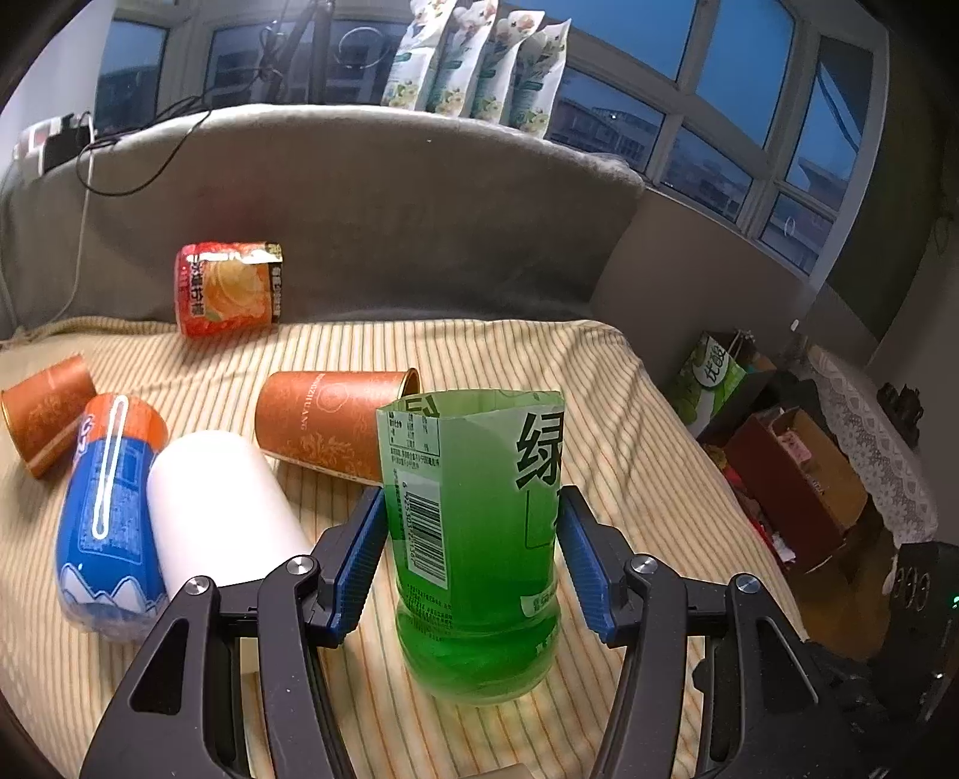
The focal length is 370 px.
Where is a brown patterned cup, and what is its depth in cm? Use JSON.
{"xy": [314, 420], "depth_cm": 17.1}
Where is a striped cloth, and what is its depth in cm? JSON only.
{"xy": [637, 466], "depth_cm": 26.5}
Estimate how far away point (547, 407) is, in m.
0.099
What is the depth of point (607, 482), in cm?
24.7
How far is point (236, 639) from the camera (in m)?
0.062
